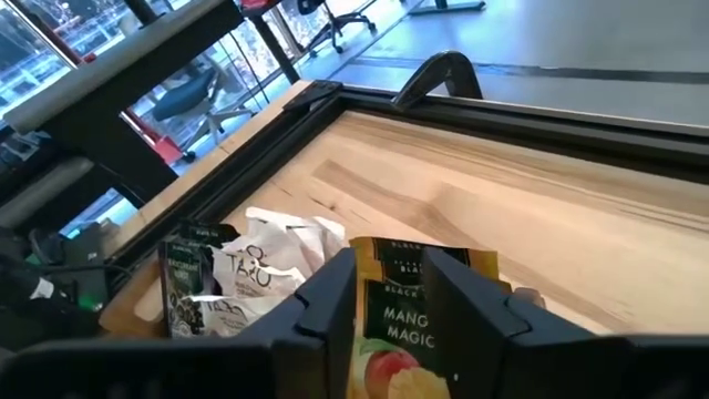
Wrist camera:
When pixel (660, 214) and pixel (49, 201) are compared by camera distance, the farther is pixel (49, 201).
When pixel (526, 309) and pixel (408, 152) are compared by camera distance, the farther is pixel (408, 152).
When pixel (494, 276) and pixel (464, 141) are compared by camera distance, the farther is pixel (464, 141).
